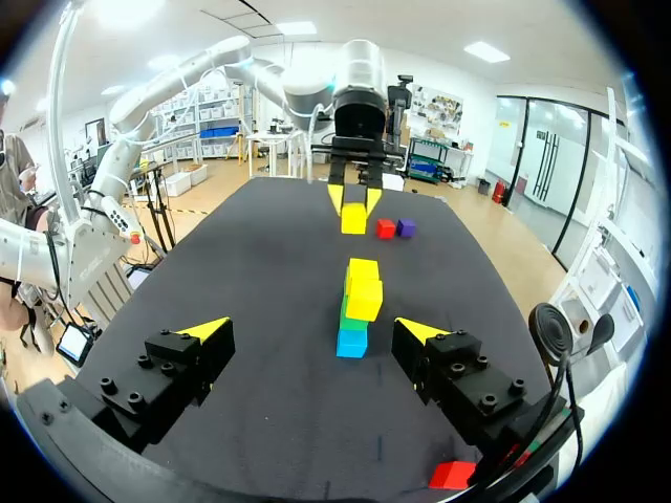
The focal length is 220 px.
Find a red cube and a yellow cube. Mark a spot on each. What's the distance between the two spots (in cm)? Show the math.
Red cube: at (385, 225), depth ≈ 44.0 cm
Yellow cube: at (352, 219), depth ≈ 27.9 cm
Offset in the image plane ≈ 9.1 cm
Depth offset = 44.0 − 27.9 = 16.1 cm
Straight-line distance = √(offset in the image plane² + depth offset²) = √(9.1² + 16.1²) = 18.5 cm
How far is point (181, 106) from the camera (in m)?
3.435
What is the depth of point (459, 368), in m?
0.054
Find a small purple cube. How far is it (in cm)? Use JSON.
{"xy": [406, 227], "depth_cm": 45.0}
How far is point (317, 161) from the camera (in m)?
4.036
